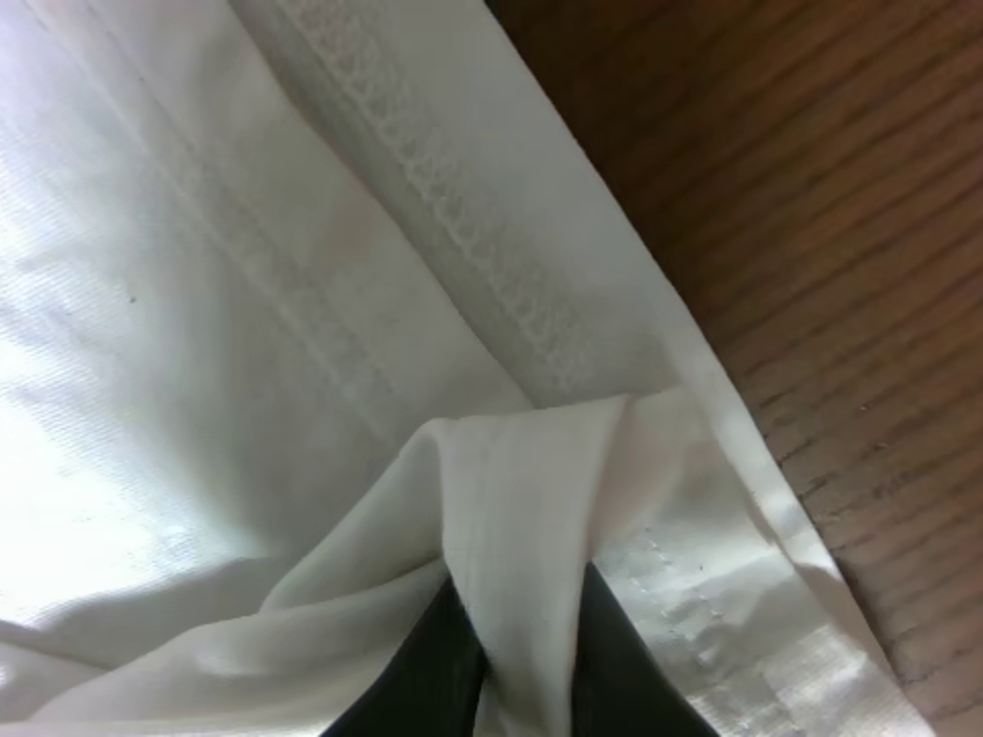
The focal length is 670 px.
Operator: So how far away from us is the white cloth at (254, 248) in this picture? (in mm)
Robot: 82 mm
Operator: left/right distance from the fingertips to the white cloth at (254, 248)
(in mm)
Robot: 33 mm left
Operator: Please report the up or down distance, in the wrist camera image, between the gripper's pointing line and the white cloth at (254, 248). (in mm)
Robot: 50 mm up
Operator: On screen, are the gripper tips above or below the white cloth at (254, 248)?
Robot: below
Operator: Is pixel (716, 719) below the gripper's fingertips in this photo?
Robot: yes
